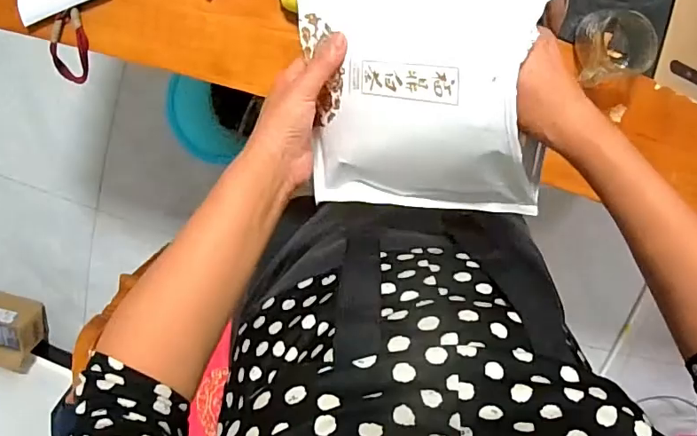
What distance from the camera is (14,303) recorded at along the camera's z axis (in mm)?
1400

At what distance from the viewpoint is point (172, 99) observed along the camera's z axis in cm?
111.3

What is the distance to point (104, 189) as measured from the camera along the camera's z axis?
139.5cm

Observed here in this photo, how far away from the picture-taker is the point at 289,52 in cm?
58.4

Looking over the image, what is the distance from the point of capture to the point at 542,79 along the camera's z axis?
0.348 metres

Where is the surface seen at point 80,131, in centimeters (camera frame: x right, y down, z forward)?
(-75.6, -23.2, 138.5)

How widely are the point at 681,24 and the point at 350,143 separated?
1.513ft

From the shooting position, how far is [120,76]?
4.458 ft

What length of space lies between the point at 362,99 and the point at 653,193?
9.33 inches

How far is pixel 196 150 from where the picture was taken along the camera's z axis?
118.6 centimetres

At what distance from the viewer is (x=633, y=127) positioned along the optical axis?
59.2 centimetres

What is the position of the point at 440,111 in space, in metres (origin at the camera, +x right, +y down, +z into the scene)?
(0.066, -0.077, 0.384)

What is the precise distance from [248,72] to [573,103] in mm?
371

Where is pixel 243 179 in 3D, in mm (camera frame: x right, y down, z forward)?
(-85, -30, 433)

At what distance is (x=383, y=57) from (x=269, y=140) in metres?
0.113

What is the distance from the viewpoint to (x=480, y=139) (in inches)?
14.71
